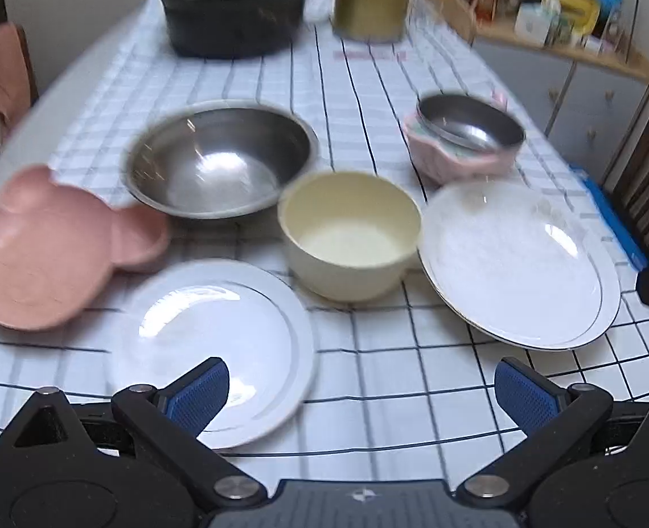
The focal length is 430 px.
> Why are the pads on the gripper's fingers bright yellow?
They're blue, not yellow.
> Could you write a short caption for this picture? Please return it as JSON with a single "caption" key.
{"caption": "Bowls and plates set out on a checked tablecloth in front of a gripper"}
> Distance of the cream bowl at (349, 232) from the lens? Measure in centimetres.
The camera sees the cream bowl at (349, 232) at a depth of 38.4 cm.
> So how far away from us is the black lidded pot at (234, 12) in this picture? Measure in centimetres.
From the lens, the black lidded pot at (234, 12) is about 55.3 cm away.
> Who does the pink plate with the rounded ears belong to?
I can't tell from the photo who owns that plate.
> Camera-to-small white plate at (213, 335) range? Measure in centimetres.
Looking through the camera, the small white plate at (213, 335) is about 31.4 cm away.
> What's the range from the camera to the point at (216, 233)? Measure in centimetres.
The point at (216, 233) sits 38.4 cm from the camera.
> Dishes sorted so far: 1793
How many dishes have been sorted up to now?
So far, 1793 dishes have been sorted.
